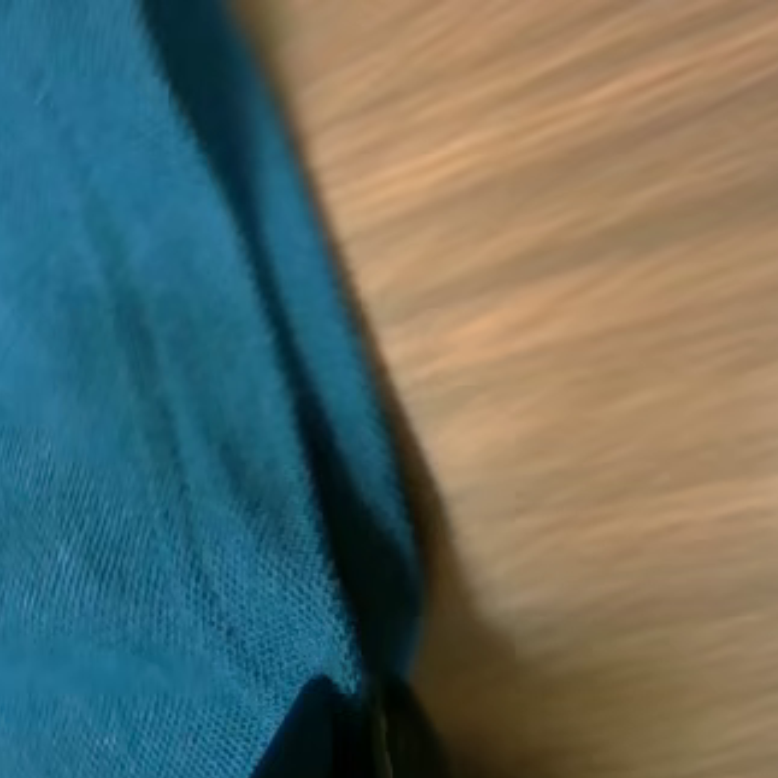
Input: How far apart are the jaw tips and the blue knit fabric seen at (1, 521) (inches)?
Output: 2.4 inches
